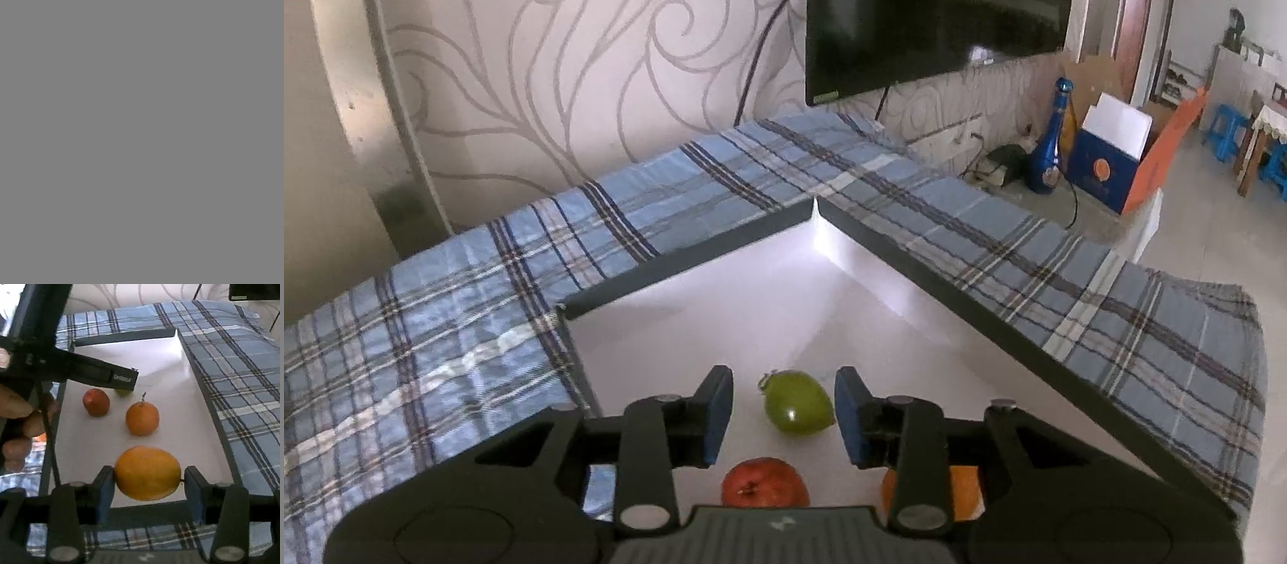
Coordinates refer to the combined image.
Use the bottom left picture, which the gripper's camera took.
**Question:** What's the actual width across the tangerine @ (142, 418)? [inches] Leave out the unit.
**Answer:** 1.5

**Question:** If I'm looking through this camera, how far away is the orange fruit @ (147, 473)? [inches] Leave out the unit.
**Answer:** 5.2

